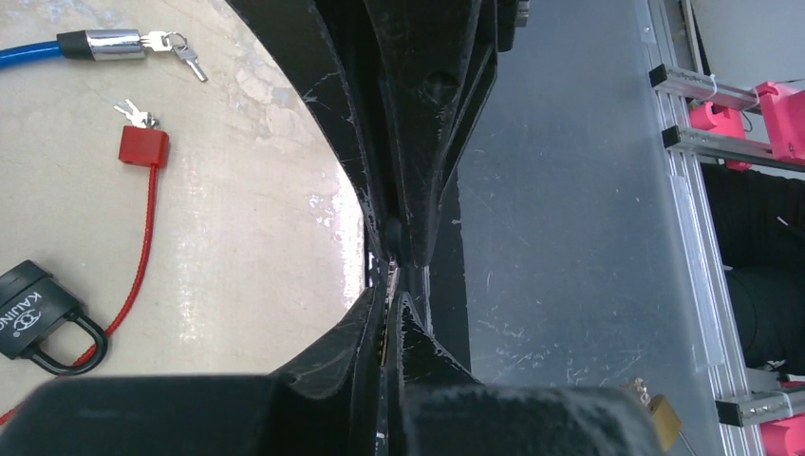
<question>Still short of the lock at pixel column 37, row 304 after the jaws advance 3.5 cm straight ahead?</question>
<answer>yes</answer>
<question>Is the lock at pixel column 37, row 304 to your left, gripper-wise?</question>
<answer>yes</answer>
